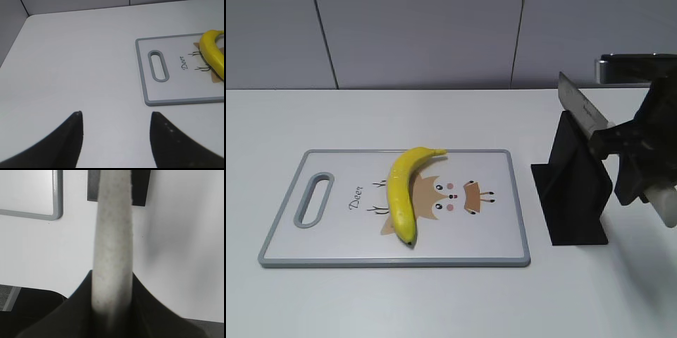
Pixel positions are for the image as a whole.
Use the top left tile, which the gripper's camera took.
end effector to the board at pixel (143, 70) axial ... 31 centimeters
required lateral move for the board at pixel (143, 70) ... Right
